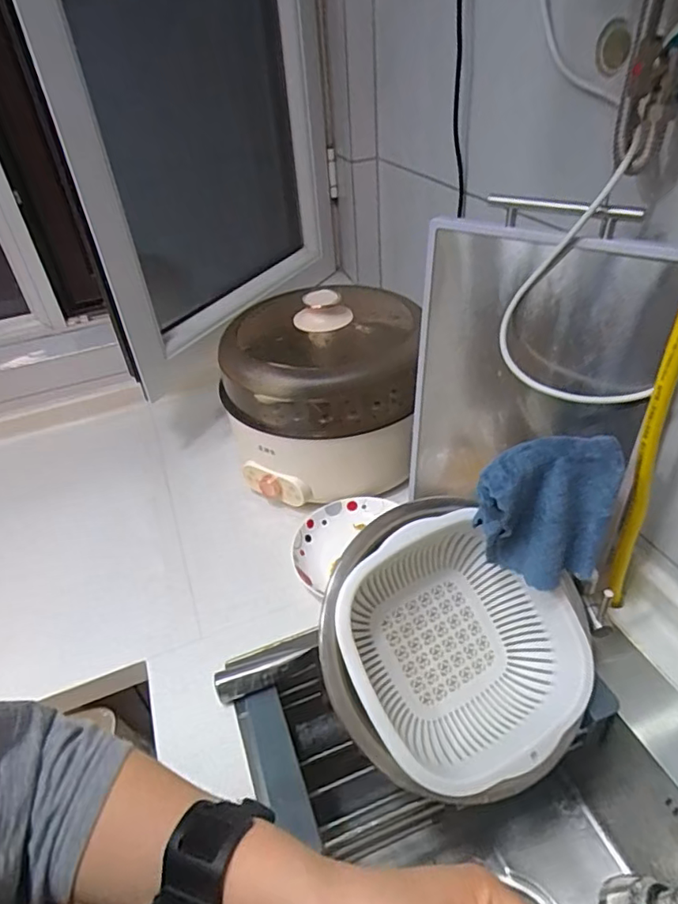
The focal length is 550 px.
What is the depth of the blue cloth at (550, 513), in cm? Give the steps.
Endpoints: (549, 437), (549, 591)
Real span ≈ 15.3 cm
Span in pixels = 591 − 437 = 154 px
Distance from the camera = focal length × real span / span in pixels = 550 × 15.3 / 154 = 54.6 cm
